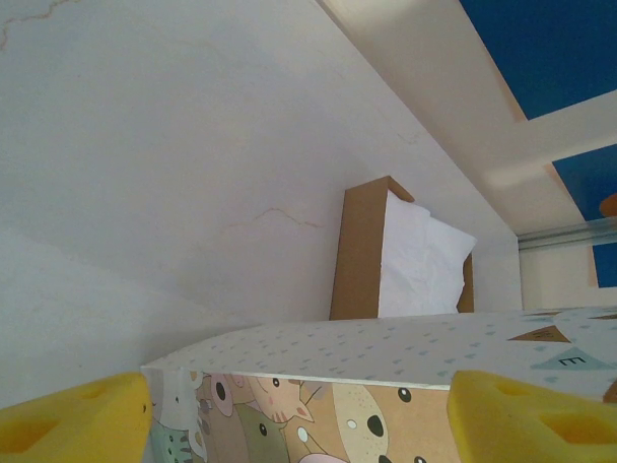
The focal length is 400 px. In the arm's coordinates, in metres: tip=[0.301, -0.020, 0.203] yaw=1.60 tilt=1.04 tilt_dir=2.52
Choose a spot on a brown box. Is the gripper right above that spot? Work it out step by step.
Brown box: at (356, 286)
Where the gripper would land: (55, 379)
Offset right in the picture ≈ 0.240 m
Offset up in the picture ≈ 0.080 m
Picture right, in the arm's axes = (cos(yaw), sin(yaw)) = (cos(1.60), sin(1.60)) = (-0.029, 1.000)
Picture up, in the arm's axes = (-sin(yaw), cos(yaw)) = (-1.000, -0.029)
Move = offset right * picture right + offset up * picture up = 0.240 * (-0.029, 1.000) + 0.080 * (-1.000, -0.029) = (-0.087, 0.238) m
Target = tip + move = (0.301, -0.020) + (-0.087, 0.238) = (0.214, 0.218) m
Distance to move = sqrt((-0.087)^2 + 0.238^2) = 0.253 m
Lined up (within 0.02 m)? 0.253 >= 0.02, so no
